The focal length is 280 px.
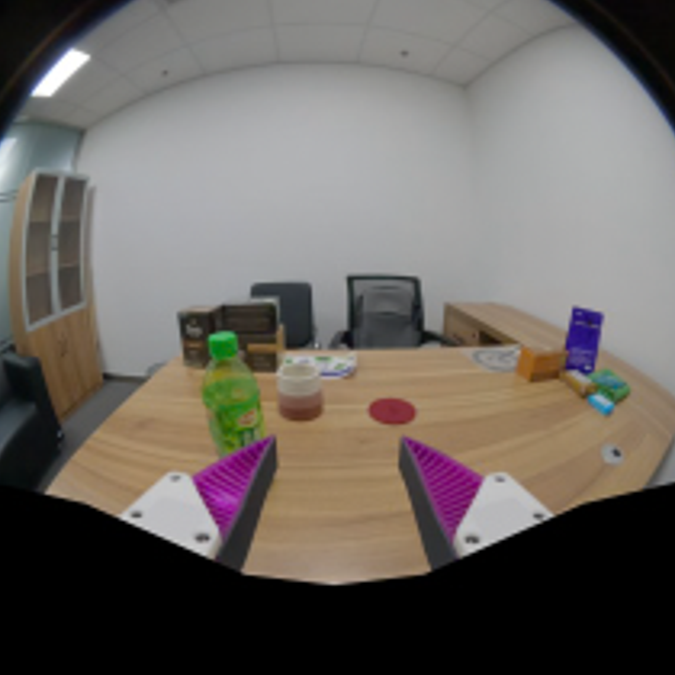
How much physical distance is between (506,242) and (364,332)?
1.142 metres

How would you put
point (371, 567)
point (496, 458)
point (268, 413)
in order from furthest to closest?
1. point (268, 413)
2. point (496, 458)
3. point (371, 567)

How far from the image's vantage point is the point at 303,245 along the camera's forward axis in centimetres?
177.0

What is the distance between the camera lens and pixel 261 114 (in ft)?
4.740

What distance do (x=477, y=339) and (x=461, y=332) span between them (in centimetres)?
17.0

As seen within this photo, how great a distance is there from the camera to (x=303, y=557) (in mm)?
219

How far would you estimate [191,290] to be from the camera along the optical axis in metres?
1.795

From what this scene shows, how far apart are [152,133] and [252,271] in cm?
154.0

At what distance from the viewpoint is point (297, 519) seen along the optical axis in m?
0.271

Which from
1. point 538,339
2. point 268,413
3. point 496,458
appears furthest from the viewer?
point 538,339

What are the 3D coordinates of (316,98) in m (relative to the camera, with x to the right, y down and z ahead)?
(-0.147, -1.696, 1.432)

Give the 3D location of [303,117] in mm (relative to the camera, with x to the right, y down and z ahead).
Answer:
(-232, -1517, 1481)

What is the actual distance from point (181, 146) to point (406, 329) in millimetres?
2027

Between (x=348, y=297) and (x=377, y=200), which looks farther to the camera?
(x=377, y=200)

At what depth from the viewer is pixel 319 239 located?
1.764 m

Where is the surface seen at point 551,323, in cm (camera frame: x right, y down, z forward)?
(112.4, -6.6, 115.4)

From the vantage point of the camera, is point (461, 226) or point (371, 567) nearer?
point (371, 567)

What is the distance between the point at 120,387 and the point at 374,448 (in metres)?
2.437

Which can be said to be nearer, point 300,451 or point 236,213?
point 300,451

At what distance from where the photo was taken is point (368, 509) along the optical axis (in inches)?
11.34

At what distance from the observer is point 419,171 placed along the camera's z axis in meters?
1.655

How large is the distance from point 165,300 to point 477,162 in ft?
8.506

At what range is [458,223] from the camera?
1.780 metres
